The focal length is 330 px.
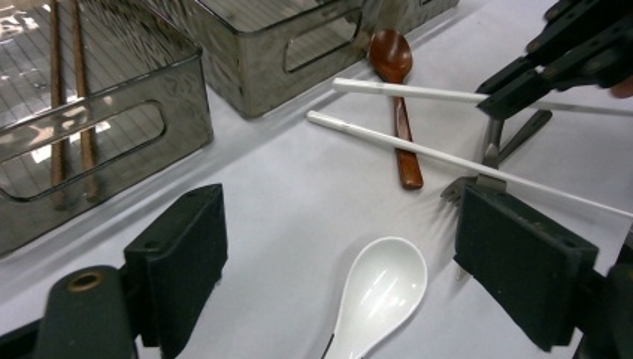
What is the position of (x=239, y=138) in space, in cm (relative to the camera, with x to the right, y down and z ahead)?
(-5.9, -3.2, 24.9)

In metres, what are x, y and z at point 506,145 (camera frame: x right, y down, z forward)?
(0.162, -0.029, 0.274)

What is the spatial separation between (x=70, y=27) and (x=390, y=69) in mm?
296

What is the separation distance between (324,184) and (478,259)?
0.151 meters

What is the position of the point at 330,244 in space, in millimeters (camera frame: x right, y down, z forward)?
(9, 42, 210)

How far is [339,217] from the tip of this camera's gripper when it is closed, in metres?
0.109

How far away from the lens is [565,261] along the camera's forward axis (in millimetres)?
63

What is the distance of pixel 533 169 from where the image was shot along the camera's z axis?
267mm

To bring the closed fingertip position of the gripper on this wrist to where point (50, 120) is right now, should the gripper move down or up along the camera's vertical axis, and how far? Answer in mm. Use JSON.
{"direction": "up", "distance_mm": 35}

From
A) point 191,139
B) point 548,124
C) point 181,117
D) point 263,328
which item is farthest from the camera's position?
point 548,124

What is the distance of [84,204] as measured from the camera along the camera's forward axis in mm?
195

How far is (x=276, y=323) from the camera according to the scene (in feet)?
0.589

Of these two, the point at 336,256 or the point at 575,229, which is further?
the point at 575,229

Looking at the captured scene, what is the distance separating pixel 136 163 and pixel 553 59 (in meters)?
0.280

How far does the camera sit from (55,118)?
149 mm

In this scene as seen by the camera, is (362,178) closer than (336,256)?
No

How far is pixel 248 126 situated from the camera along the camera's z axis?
10.12 inches

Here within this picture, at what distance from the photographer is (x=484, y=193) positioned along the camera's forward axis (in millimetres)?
88

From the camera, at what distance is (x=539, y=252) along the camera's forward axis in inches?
2.73

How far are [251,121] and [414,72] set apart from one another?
6.76 inches

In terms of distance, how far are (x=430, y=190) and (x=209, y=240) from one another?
0.636 feet

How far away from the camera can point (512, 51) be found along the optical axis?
364mm

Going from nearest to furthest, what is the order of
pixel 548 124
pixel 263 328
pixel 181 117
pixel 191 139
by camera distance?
pixel 263 328 < pixel 181 117 < pixel 191 139 < pixel 548 124

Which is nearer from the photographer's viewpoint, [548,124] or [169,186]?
[169,186]

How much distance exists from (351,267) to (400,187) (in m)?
0.082

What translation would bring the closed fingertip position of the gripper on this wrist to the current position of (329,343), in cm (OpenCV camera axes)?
(-0.3, 7.8, 5.5)

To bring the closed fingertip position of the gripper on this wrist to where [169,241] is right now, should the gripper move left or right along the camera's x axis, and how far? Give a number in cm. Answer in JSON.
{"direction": "left", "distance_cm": 4.0}
